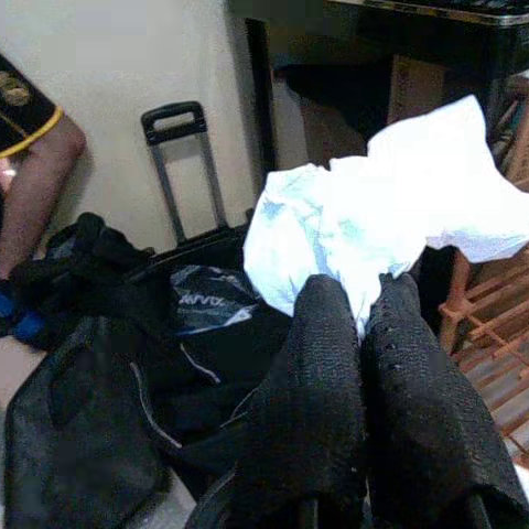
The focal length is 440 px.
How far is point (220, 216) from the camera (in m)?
1.173
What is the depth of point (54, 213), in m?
0.945
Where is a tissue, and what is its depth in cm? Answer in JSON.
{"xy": [389, 215], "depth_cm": 10.3}
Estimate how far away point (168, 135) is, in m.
0.991
